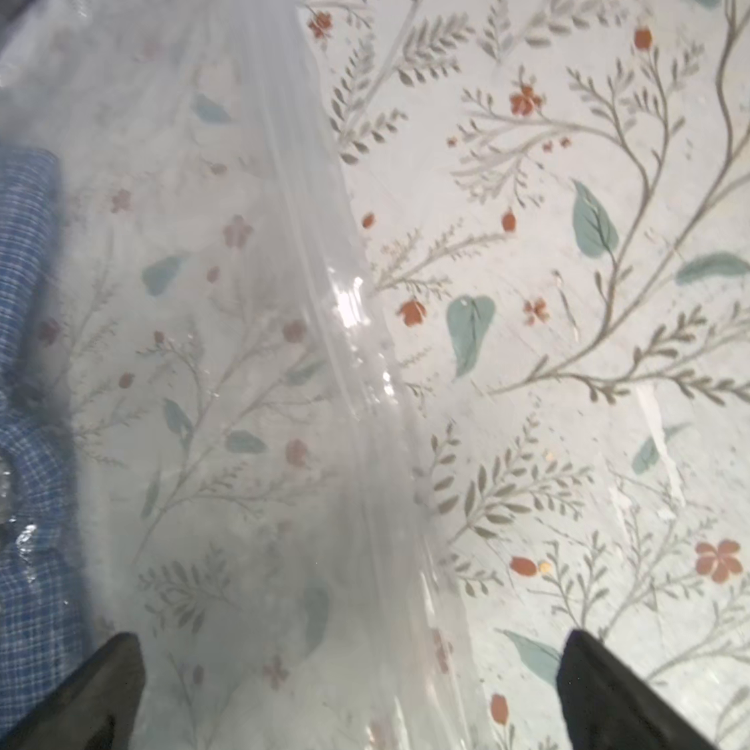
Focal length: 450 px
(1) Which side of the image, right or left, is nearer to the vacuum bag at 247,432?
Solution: left
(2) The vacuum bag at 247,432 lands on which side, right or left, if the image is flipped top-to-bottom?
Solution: left
